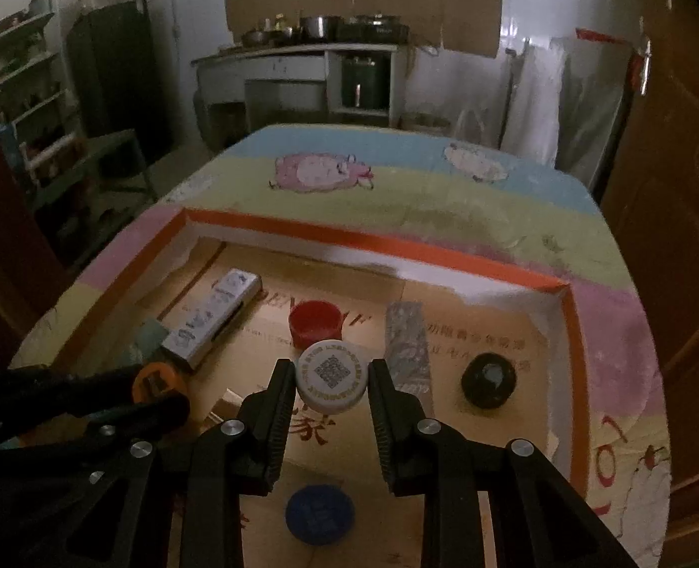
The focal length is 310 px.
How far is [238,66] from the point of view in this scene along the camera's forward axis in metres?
1.303

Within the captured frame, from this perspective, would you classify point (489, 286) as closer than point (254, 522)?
No

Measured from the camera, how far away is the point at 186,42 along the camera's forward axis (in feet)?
5.354

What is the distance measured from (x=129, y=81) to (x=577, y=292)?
2781mm

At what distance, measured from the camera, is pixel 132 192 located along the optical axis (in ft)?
4.647

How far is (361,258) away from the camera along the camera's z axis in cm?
20.8

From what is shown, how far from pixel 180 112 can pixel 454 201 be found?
2758 millimetres

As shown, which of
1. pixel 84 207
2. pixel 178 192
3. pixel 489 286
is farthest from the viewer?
pixel 84 207

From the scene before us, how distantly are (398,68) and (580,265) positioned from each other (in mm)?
1416

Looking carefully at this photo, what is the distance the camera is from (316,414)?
0.472 feet

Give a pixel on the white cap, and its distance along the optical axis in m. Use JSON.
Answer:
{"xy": [331, 382], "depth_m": 0.115}

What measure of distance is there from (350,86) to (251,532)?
66.22 inches

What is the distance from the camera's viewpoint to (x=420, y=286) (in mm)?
203

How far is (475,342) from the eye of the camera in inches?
6.76

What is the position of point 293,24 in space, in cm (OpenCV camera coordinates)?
(-32.2, -164.0, 141.6)

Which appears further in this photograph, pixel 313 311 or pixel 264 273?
pixel 264 273

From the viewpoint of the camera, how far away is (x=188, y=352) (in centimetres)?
15.0

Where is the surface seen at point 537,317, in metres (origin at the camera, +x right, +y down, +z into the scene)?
(0.125, 0.021, 0.178)
